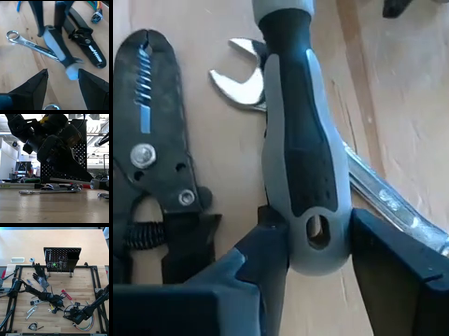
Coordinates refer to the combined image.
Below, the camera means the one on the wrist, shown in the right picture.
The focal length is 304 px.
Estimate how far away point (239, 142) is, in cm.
12.2
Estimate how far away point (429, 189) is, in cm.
13.1
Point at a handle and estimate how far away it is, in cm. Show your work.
Position in the image: (301, 159)
Opposite edges: (264, 139), (338, 133)
Span in pixels = √((338 - 264)² + (139 - 133)²) = 74 px
True span ≈ 2.5 cm
Distance = focal length · true span / span in pixels = 304 · 2.5 / 74 = 10.3 cm
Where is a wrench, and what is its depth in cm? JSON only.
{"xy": [398, 210], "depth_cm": 12.5}
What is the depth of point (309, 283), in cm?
11.8
